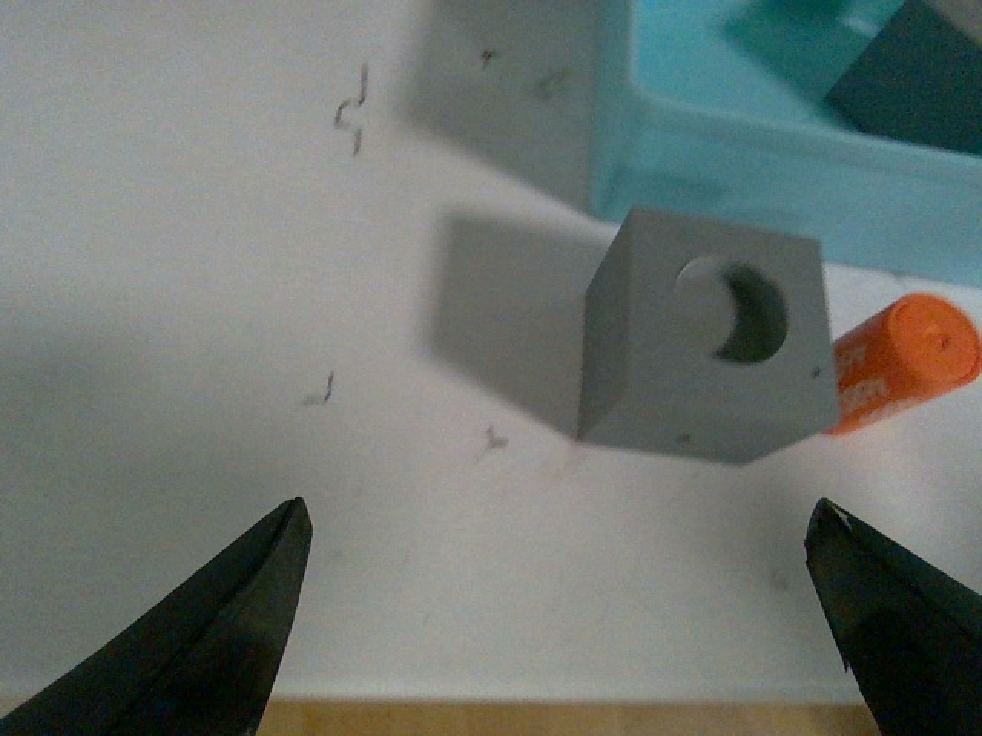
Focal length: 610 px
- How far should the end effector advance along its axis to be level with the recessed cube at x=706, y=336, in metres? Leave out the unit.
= 0.163
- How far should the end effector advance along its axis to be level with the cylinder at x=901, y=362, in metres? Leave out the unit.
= 0.156
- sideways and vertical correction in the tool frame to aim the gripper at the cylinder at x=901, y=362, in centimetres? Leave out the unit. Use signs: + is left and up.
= -17.1, -5.8
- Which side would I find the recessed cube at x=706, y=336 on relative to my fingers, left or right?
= right
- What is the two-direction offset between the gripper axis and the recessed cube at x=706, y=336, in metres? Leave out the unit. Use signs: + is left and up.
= -0.086, -0.049
